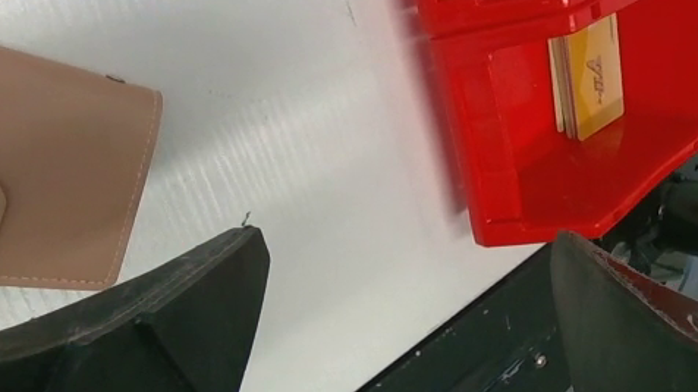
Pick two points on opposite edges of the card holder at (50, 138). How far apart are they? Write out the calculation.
Real size ≈ 7.6 cm
Edges: (54, 62), (54, 287)
Size in pixels = 287 − 62 = 225 px
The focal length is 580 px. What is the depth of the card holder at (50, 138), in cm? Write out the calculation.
Distance = focal length × real size ÷ size in pixels = 580 × 7.6 ÷ 225 = 19.6 cm
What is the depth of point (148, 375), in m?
0.088
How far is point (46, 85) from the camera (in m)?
0.186
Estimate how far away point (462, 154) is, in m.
0.297
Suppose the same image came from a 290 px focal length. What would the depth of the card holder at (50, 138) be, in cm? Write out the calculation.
Distance = focal length × real size ÷ size in pixels = 290 × 7.6 ÷ 225 = 9.8 cm
